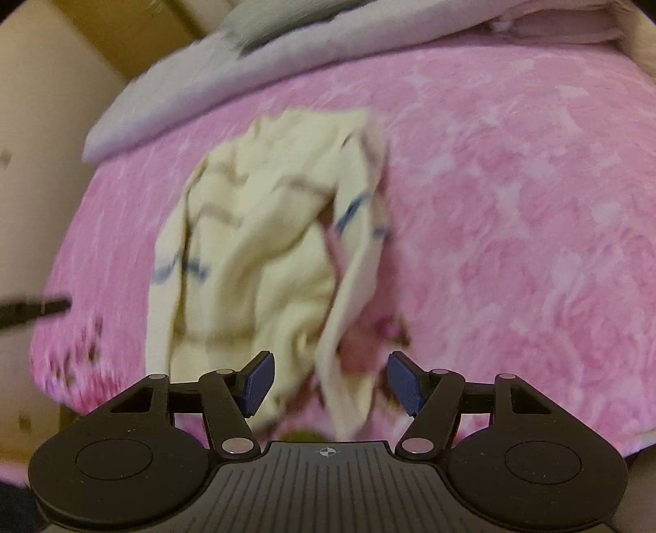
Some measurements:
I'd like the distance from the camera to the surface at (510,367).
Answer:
26.3 centimetres from the camera.
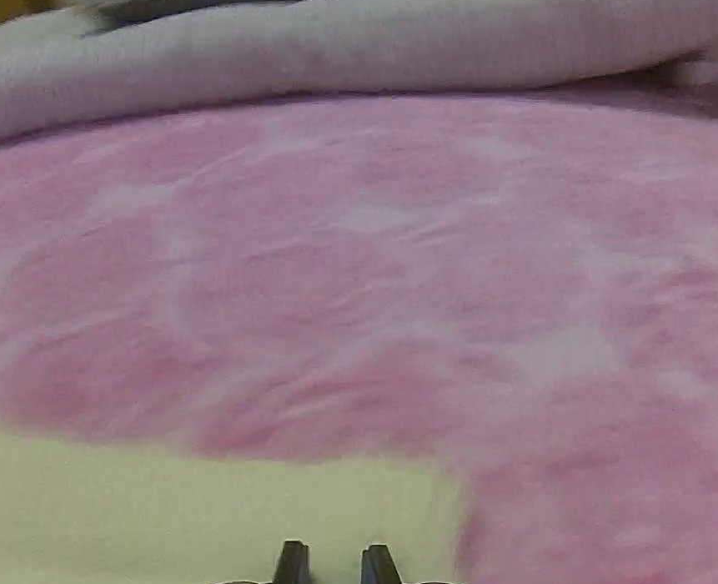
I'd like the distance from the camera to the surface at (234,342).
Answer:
28.0 centimetres from the camera.
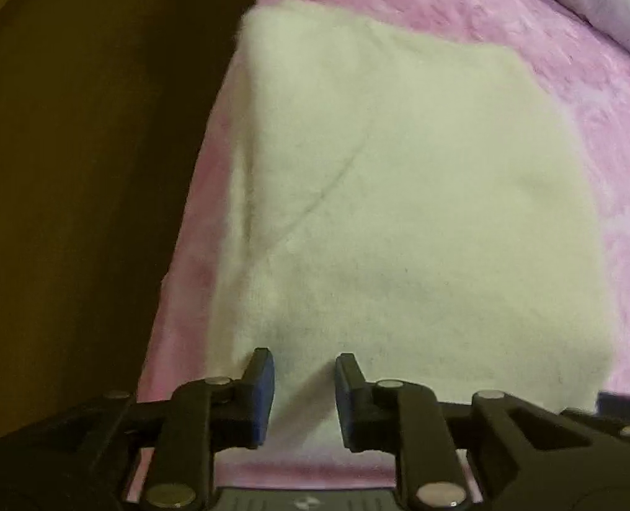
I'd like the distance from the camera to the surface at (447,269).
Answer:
19.8 centimetres from the camera.
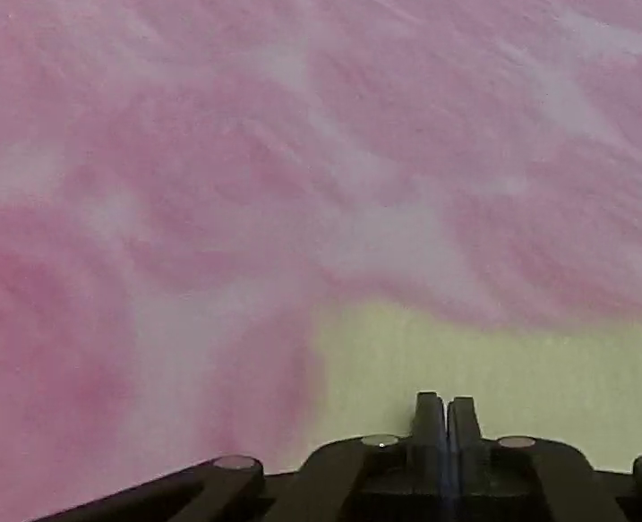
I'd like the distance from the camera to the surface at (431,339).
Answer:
19.9 centimetres from the camera.
